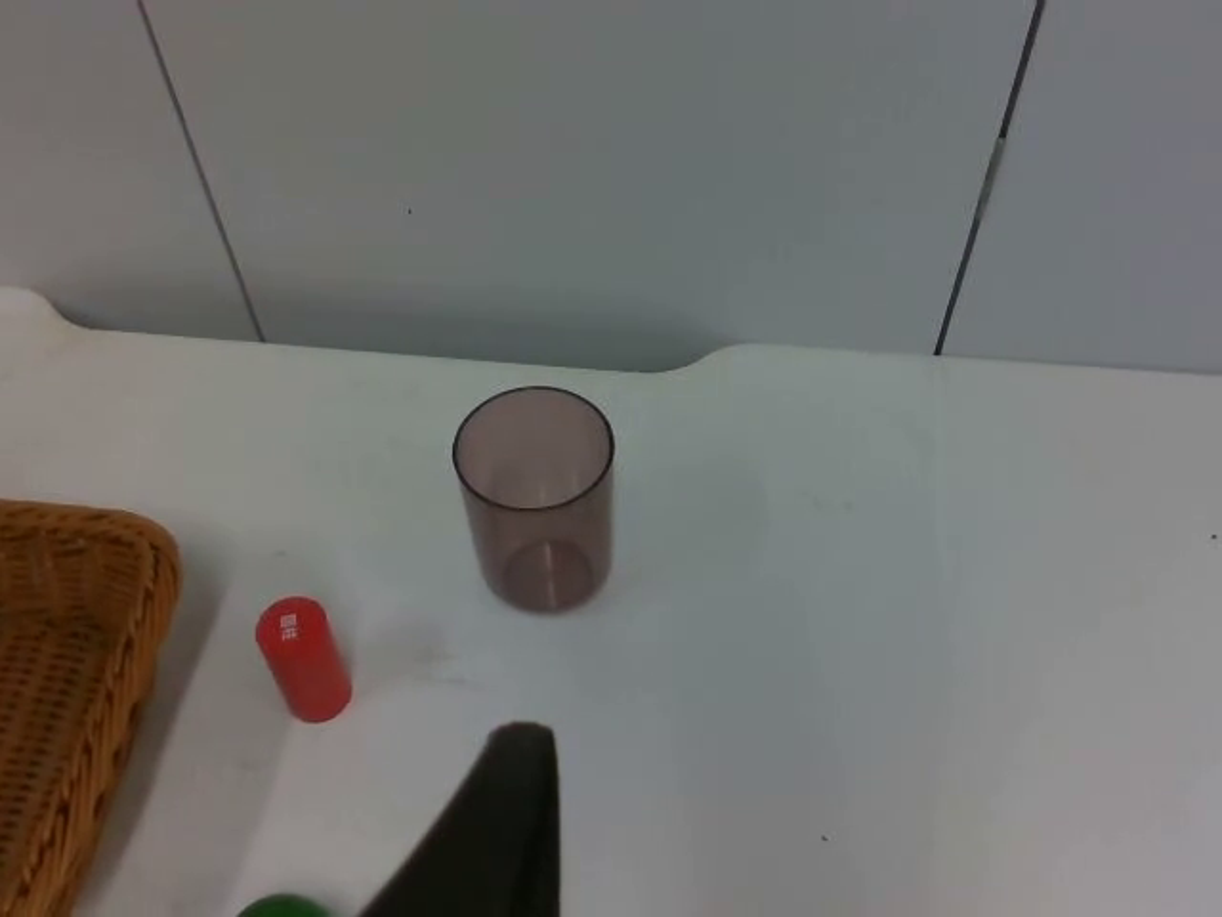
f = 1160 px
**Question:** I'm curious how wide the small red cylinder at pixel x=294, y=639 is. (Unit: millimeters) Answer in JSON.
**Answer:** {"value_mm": 28}

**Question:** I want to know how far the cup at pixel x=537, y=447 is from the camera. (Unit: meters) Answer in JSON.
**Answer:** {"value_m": 0.540}

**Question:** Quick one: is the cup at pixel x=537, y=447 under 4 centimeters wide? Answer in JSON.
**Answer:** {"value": false}

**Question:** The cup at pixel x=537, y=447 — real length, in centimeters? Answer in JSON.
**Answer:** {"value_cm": 10.8}

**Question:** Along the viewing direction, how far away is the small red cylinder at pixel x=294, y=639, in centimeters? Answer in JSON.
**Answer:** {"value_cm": 48.4}

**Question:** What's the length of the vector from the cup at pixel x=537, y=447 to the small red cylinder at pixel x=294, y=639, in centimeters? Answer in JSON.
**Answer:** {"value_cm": 13.8}

